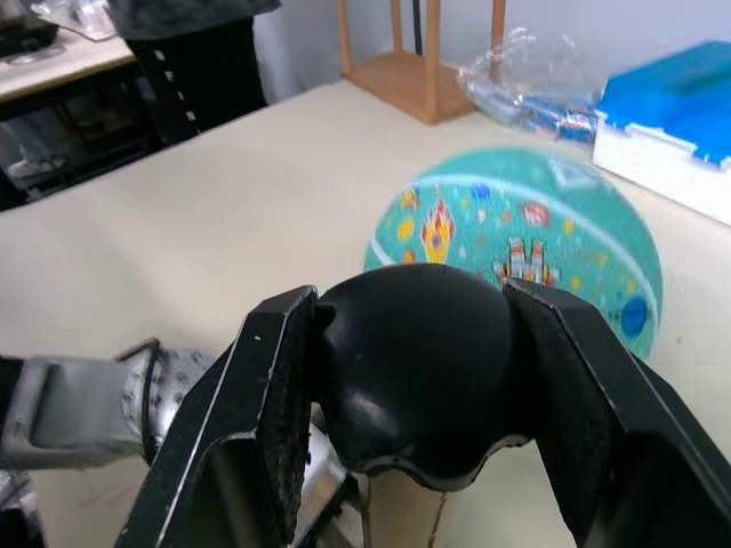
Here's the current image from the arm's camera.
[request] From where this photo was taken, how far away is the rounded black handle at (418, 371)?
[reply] 74 mm
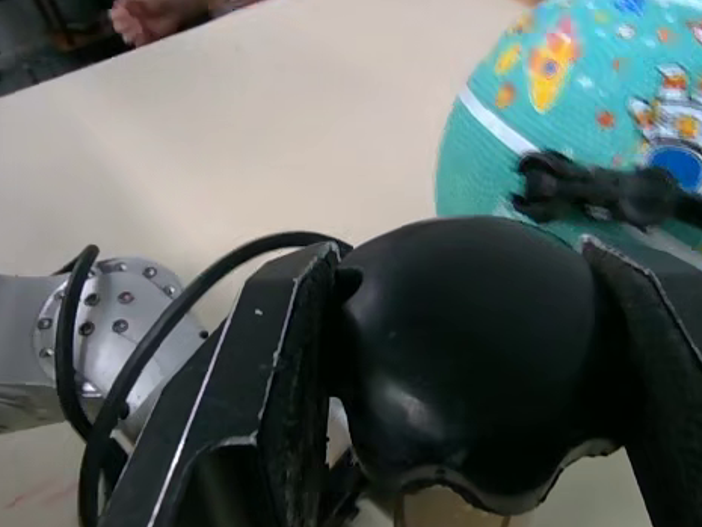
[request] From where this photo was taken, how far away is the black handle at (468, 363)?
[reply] 73 mm
